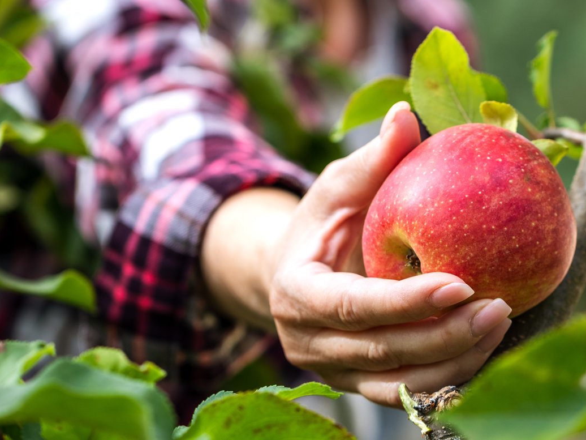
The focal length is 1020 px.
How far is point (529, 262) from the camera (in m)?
0.369
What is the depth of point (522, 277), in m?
0.370
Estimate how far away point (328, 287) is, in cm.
40.8
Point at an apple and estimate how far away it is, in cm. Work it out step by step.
Position in the image: (474, 215)
Opposite edges: (372, 203), (576, 229)
Span in pixels = sqrt((576 - 372)**2 + (229 - 203)**2) = 206 px
Real span ~ 7.6 cm
Depth = focal length * real span / span in pixels = 1020 * 7.6 / 206 = 37.6 cm
